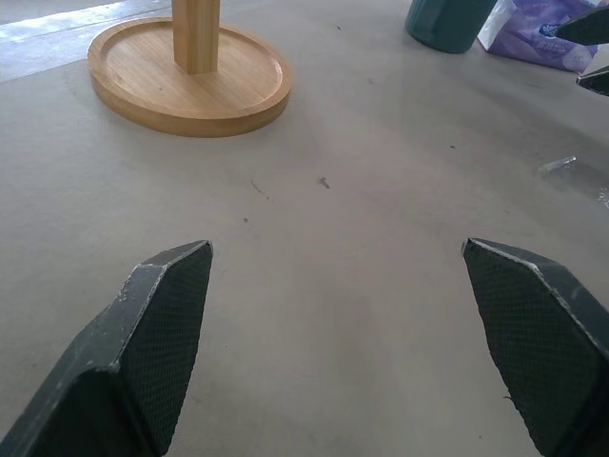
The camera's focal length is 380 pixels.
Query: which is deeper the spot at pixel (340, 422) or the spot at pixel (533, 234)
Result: The spot at pixel (533, 234).
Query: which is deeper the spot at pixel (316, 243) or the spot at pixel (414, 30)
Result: The spot at pixel (414, 30).
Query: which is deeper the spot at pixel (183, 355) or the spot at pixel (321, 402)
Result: The spot at pixel (321, 402).
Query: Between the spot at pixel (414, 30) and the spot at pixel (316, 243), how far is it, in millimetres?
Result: 305 mm.
